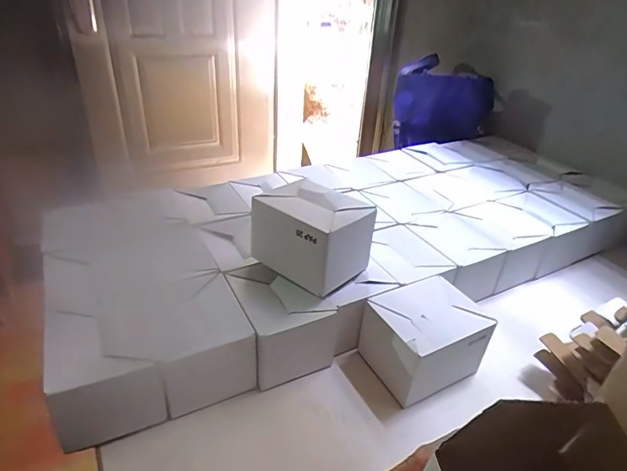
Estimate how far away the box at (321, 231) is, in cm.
49.7
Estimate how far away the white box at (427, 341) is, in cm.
48.1
